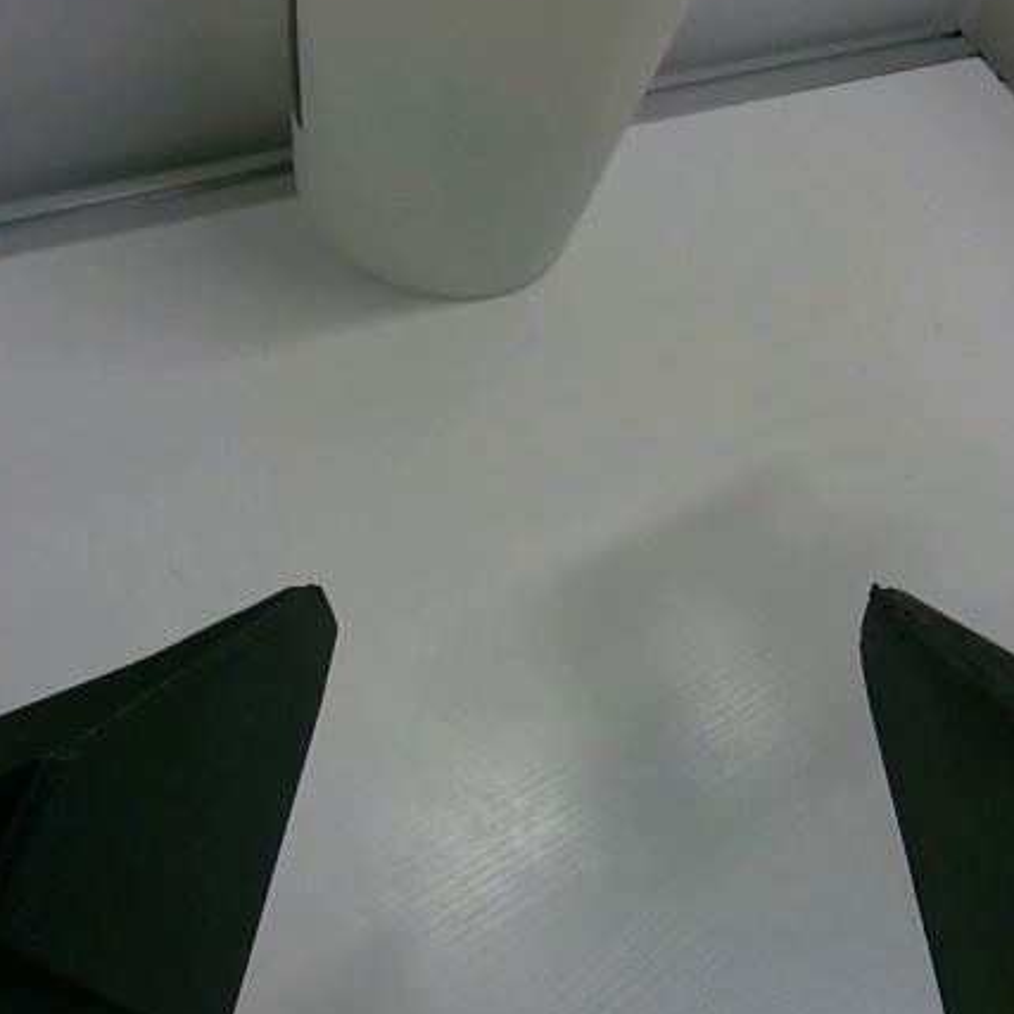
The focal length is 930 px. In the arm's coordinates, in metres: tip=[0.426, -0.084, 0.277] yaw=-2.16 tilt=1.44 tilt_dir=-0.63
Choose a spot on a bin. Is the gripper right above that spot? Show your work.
Bin: pixel (490, 115)
Going straight down, the gripper lands at: (422, 891)
Offset right in the image ~ -0.018 m (measured parallel to the ground, though from here the point appears right of the landing spot)
Offset up in the image ~ 0.278 m
Image right, in the arm's axes = (cos(yaw), sin(yaw)) = (cos(-2.16), sin(-2.16)) = (-0.556, -0.831)
Image up, in the arm's axes = (-sin(yaw), cos(yaw)) = (0.831, -0.556)
Move = offset right * image right + offset up * image up = -0.018 * (-0.556, -0.831) + 0.278 * (0.831, -0.556) = (0.241, -0.140) m
Target = tip + move = (0.426, -0.084) + (0.241, -0.140) = (0.667, -0.224) m
Distance to move = sqrt(0.241**2 + (-0.140)**2) = 0.279 m
Lined up (within 0.02 m)? 0.279 >= 0.02, so no
